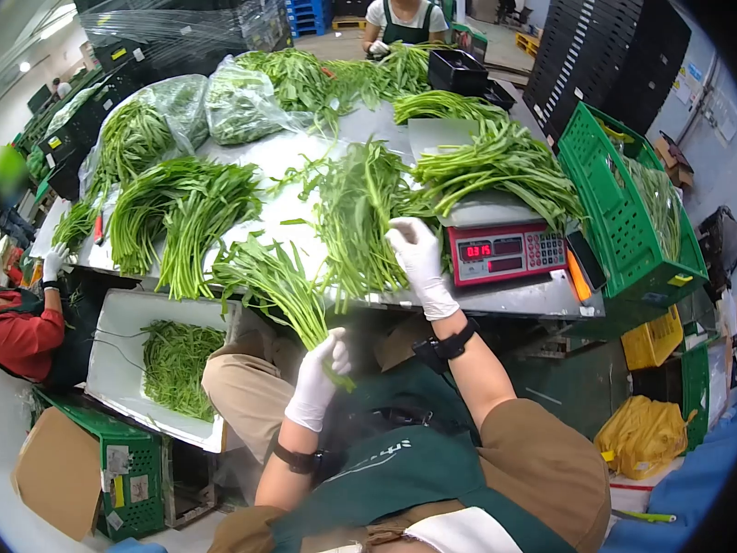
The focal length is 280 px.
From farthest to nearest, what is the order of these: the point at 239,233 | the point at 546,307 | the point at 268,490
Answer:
the point at 239,233
the point at 546,307
the point at 268,490

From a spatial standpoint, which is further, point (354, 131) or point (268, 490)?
point (354, 131)

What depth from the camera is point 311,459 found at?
14.86 inches

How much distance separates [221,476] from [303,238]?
44.97 inches

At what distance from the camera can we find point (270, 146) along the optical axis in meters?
0.731

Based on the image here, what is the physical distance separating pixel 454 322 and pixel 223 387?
0.465m

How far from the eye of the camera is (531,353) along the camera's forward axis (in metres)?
1.256

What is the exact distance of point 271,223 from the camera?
2.029 ft

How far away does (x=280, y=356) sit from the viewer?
101.6 centimetres

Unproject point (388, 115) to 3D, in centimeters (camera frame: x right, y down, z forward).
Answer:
(7.1, -51.2, 79.8)

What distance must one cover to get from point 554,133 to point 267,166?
4.522 feet

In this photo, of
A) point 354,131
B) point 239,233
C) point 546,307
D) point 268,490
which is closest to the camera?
point 268,490

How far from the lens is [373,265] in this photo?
54.0 cm

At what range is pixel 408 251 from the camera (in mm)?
433

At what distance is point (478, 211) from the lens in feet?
1.636

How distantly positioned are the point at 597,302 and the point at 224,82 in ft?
4.364

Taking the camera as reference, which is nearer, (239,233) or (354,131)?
(239,233)

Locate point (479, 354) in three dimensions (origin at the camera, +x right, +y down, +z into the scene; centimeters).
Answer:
(16.8, 11.6, 39.3)

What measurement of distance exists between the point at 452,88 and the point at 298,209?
0.665 metres

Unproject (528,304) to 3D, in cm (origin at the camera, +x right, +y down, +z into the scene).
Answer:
(34.5, 6.1, 53.5)

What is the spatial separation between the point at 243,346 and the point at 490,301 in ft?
2.016

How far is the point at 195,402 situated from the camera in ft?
2.796
